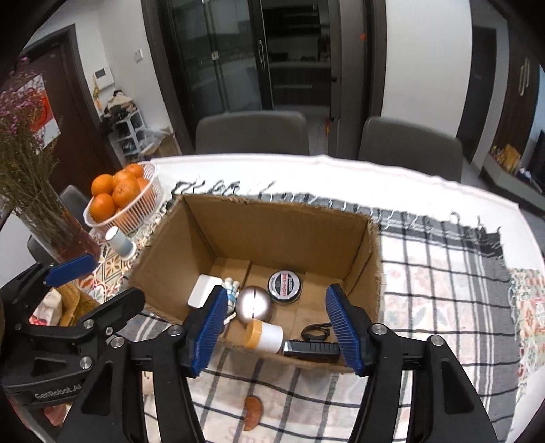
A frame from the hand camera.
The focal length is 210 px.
- the point at [201, 326] depth: 0.08 metres
- camera-nearest of the point at [289, 153] and the point at [377, 257]: The point at [377, 257]
- foreground pick, the point at [306, 103] vs the point at [239, 290]: The point at [239, 290]
- the point at [198, 128] distance to camera: 0.60 metres
- the point at [179, 300] camera depth: 0.26 metres
